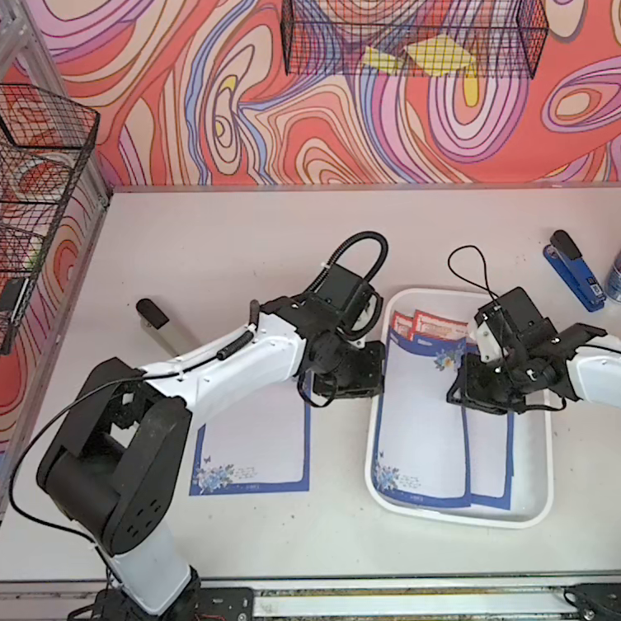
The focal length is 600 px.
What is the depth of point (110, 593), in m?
0.761
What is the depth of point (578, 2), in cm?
98.4
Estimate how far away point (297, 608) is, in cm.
76.7
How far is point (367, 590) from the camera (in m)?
0.781
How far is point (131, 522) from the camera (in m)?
0.460
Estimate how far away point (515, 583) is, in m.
0.784
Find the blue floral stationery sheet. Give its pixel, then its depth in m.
(247, 446), 0.896 m
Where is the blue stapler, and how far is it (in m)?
(582, 279), 1.047 m
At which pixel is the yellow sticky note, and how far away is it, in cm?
(437, 54), 92.6 cm
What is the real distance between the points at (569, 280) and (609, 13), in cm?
45.3
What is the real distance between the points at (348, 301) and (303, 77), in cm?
52.5
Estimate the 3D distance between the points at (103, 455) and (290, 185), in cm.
83.7
